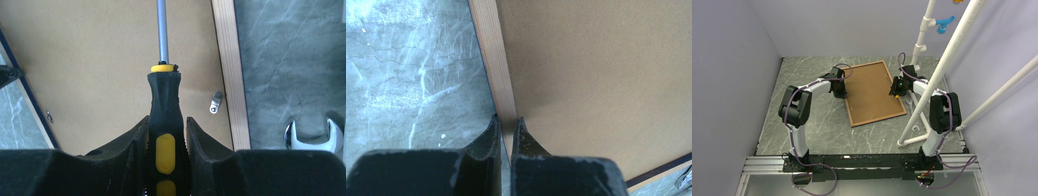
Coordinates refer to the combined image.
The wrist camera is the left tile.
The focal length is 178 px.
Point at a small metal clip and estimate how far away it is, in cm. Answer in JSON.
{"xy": [215, 101], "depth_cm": 18.3}
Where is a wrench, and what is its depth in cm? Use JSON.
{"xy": [290, 136], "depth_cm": 16.5}
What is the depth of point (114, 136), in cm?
25.0
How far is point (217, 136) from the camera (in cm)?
19.7
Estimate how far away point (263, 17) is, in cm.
14.0
